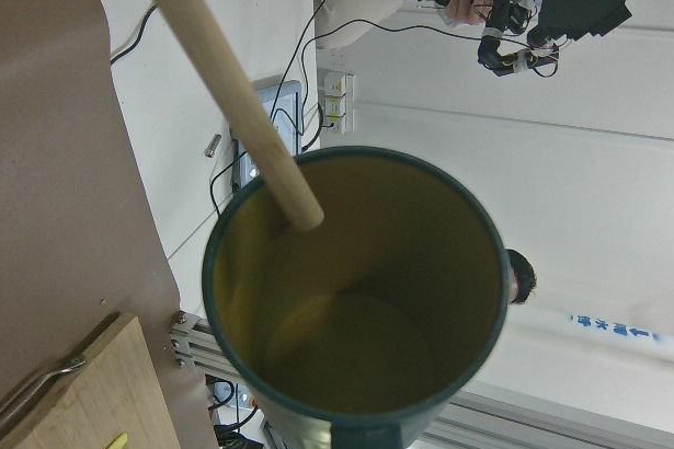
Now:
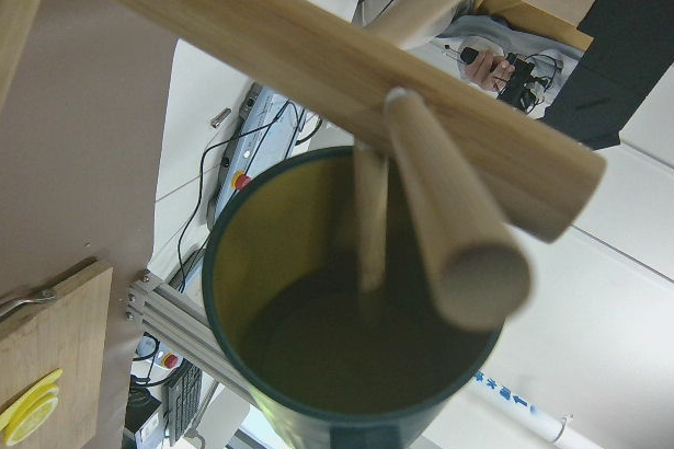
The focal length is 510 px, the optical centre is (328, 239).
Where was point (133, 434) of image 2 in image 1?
out of view
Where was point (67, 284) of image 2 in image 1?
[95, 345]
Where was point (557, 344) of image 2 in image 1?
[657, 261]
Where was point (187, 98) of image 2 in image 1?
[169, 135]
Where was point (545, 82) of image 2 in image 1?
out of view
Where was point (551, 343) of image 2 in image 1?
[651, 262]
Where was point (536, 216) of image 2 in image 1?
moved
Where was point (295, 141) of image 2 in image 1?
[300, 148]
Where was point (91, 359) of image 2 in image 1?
[156, 416]
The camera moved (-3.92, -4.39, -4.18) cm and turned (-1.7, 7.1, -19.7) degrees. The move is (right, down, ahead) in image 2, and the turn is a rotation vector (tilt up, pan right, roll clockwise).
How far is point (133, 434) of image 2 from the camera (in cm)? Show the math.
In image 1: out of view, so can't triangulate
Depth by eye ≈ 103.6 cm
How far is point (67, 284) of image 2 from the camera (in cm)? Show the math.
In image 1: (95, 345)
Lens distortion: small
With the camera's turn undone = (95, 345) rotated by (1.7, -7.1, 19.7) degrees = (-6, 235)
Shift in x = -6 − 67 = -73 px
Pixels from centre = -6 − 328 = -334 px
Depth = (focal length × move right − pixels from centre × move ahead) / shift = (510 × (-3.92) − (-334) × (-4.18)) / (-73) = (-1999.2 − 1396.12) / (-73) = -3395.32 / (-73) = 46.5 cm
